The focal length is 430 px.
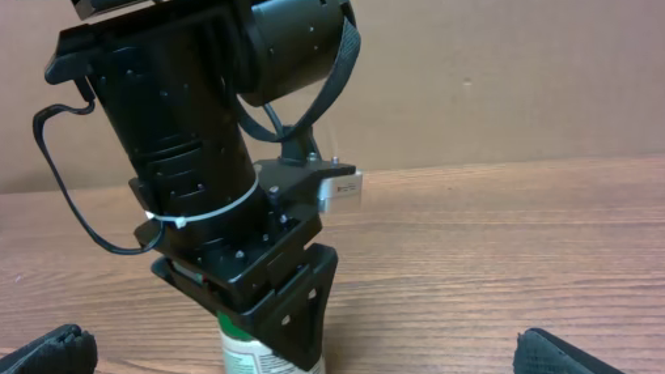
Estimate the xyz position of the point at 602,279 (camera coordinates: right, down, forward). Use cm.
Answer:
(22.8, 7.8, 36.5)

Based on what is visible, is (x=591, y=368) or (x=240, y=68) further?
(x=240, y=68)

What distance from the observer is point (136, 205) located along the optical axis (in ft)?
2.196

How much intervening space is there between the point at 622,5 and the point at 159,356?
0.612m

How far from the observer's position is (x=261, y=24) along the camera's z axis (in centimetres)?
19.2

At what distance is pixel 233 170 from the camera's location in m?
0.207

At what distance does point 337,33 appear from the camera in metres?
0.211

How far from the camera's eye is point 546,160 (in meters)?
0.587

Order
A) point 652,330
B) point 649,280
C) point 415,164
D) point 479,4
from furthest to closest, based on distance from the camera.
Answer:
point 415,164 > point 479,4 > point 649,280 > point 652,330

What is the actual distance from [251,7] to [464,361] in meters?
0.274

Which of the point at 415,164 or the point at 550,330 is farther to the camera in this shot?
the point at 415,164

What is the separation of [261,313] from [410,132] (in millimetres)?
455

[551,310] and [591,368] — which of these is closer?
[591,368]

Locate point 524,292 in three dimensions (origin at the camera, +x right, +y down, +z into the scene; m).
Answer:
(0.163, 0.090, 0.366)

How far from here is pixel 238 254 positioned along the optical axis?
0.209 meters

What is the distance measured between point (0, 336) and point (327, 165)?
1.308 feet

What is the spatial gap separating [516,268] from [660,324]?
108mm

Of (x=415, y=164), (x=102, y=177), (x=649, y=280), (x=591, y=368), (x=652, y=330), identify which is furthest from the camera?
(x=102, y=177)

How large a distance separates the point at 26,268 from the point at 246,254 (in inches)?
19.31

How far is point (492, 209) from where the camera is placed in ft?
1.615

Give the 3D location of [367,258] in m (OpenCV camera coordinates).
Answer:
(0.036, 0.075, 0.446)

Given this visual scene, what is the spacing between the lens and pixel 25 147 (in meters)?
0.784

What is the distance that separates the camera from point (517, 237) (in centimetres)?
43.8
